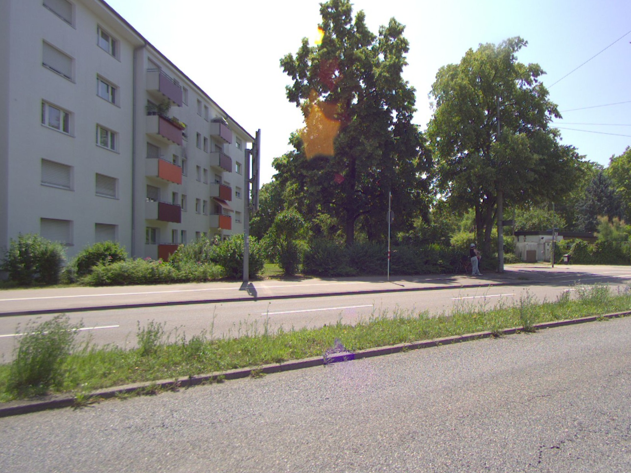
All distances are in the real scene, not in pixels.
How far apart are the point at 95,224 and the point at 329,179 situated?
13.4 metres

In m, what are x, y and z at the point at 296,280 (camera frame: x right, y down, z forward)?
(-0.74, 1.71, 16.14)

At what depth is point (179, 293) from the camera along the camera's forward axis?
12.3 m

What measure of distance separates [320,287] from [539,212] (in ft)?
210

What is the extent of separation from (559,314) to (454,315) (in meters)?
2.20

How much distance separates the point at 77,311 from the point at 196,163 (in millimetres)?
26531

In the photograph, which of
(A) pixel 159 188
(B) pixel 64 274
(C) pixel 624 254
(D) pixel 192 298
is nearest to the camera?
(D) pixel 192 298

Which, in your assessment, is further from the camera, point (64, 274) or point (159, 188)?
point (159, 188)

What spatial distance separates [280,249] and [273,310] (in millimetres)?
9686

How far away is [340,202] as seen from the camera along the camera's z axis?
26.0m

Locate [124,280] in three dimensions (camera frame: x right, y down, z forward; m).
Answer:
(-7.11, 1.58, 15.53)

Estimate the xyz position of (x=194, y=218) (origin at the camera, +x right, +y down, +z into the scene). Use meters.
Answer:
(-9.92, -1.41, 33.88)

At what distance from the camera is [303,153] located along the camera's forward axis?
25019 millimetres

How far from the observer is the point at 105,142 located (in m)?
24.3

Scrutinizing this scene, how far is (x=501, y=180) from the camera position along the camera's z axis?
22.5 m

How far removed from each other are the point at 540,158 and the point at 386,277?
1287 cm

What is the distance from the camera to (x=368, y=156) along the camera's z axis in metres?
22.7

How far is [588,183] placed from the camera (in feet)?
222

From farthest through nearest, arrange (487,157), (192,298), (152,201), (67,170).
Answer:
1. (152,201)
2. (487,157)
3. (67,170)
4. (192,298)

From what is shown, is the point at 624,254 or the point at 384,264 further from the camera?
the point at 624,254

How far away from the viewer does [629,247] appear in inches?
1366

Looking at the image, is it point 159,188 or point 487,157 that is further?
point 159,188

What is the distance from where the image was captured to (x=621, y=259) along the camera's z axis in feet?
110
